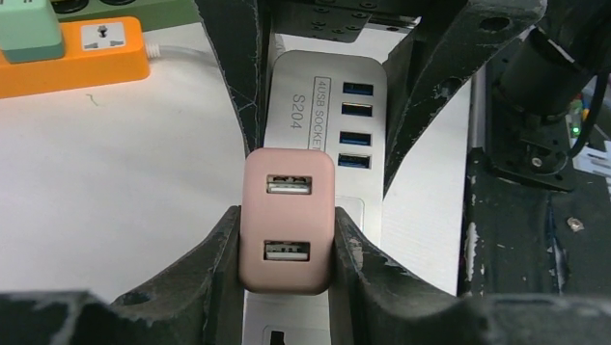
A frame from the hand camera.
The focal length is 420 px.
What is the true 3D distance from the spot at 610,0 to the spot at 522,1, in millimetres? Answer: 226 mm
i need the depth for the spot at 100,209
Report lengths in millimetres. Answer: 278 mm
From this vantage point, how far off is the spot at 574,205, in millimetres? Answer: 331 mm
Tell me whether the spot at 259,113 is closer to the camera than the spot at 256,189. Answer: no
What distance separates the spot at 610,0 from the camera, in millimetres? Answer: 271 mm
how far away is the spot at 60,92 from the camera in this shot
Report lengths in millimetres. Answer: 333 mm
